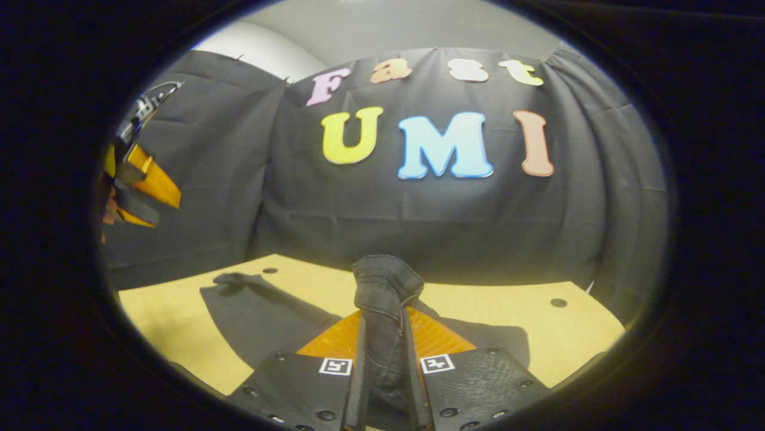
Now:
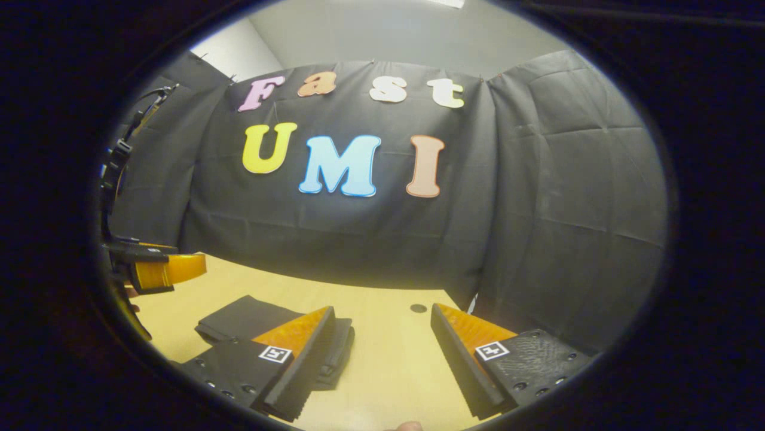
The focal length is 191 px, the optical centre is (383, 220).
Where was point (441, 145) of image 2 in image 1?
[542, 120]
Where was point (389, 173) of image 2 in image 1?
[502, 150]
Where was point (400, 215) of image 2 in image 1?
[518, 197]
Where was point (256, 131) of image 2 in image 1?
[334, 120]
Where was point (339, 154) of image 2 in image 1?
[441, 133]
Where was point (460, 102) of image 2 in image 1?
[539, 80]
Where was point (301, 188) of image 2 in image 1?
[401, 174]
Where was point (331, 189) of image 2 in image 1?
[439, 172]
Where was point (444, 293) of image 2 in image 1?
[574, 285]
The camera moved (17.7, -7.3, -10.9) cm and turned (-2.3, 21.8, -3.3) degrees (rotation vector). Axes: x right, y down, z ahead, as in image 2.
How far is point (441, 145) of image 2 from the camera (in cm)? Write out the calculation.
In image 1: (542, 120)
Lens distortion: too large to triangulate
Estimated depth ≈ 79.8 cm
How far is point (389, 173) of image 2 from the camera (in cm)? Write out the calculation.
In image 1: (502, 150)
Lens distortion: too large to triangulate
Estimated depth ≈ 78.6 cm
